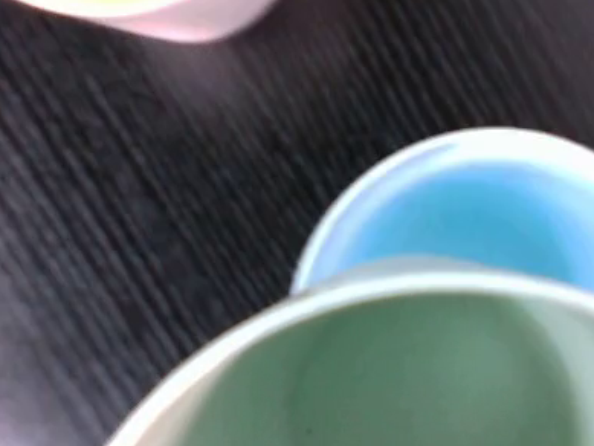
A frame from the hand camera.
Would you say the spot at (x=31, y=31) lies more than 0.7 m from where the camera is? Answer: No
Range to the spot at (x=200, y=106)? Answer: 0.291 m
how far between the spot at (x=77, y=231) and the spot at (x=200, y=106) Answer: 0.056 m
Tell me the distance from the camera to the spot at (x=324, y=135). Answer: 0.288 m
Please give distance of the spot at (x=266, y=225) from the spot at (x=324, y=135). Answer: 0.034 m
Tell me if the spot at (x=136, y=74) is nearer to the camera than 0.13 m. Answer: No
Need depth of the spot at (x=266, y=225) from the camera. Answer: 0.289 m
